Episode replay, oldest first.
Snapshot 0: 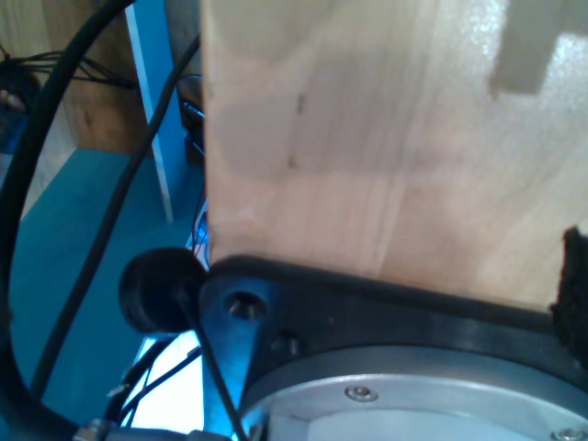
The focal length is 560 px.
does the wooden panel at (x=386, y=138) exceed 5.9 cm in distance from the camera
Yes.
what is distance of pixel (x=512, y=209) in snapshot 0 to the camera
It's roughly 11.4 cm from the lens.
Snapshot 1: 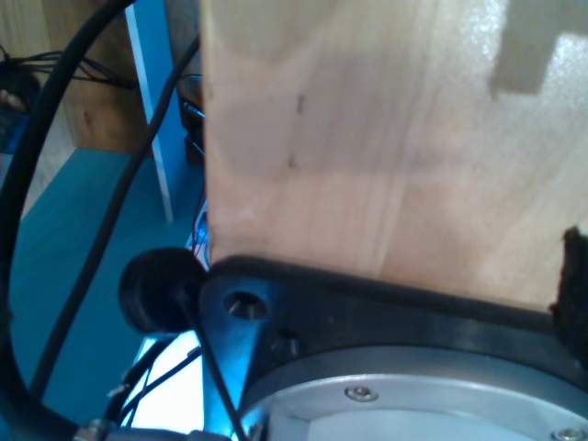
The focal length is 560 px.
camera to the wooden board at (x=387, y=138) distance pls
About 10.8 cm from the camera.
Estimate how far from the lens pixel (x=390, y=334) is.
Its depth is about 14.0 cm.
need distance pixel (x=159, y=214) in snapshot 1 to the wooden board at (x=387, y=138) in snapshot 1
Looks like 122.9 cm.
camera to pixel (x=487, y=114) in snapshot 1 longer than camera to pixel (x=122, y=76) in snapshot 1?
No.
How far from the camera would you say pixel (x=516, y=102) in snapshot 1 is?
The depth is 9.8 cm.
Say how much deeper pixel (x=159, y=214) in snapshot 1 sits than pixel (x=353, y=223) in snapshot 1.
It's 116.9 cm deeper.
